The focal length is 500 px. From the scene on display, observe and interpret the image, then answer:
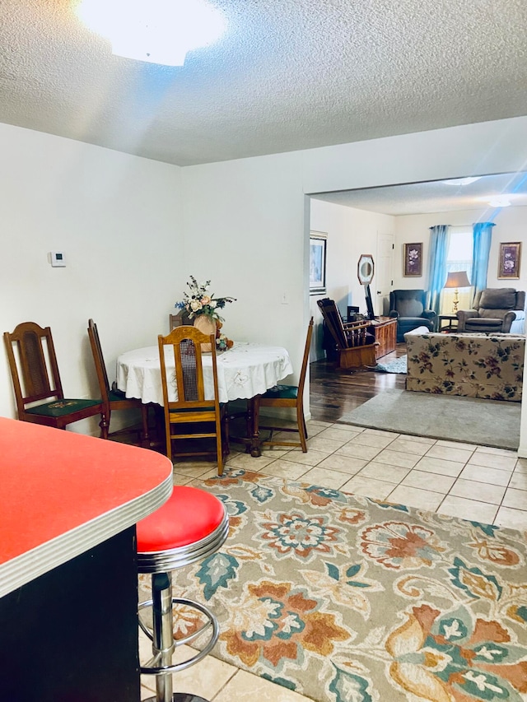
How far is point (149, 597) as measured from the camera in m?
2.25

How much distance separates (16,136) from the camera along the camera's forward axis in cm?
342

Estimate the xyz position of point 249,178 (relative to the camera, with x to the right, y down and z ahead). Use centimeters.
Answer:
(-13, -157, 452)

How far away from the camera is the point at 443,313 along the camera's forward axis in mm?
9633

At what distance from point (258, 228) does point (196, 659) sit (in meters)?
3.74

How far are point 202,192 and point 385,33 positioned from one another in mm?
2895

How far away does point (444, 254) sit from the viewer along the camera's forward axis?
9492mm

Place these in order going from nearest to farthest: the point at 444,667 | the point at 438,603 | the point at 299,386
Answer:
the point at 444,667, the point at 438,603, the point at 299,386

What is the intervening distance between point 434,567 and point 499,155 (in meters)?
2.71

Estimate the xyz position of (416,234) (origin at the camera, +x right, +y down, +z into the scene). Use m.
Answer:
(3.03, -2.30, 9.85)

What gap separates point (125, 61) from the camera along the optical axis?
2.38 meters

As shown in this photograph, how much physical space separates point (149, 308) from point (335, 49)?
114 inches

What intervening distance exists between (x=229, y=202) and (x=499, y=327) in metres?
5.66

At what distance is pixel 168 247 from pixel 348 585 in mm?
3504

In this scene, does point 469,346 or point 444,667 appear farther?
point 469,346

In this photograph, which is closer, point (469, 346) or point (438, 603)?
point (438, 603)

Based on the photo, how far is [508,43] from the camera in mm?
2227

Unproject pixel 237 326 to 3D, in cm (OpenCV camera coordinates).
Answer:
(-25, -24, 481)

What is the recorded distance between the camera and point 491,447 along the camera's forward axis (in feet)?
13.1

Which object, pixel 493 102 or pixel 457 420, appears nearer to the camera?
pixel 493 102

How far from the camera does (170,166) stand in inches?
185

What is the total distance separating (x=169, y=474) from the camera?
115cm

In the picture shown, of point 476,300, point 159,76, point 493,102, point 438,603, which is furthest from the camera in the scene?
point 476,300
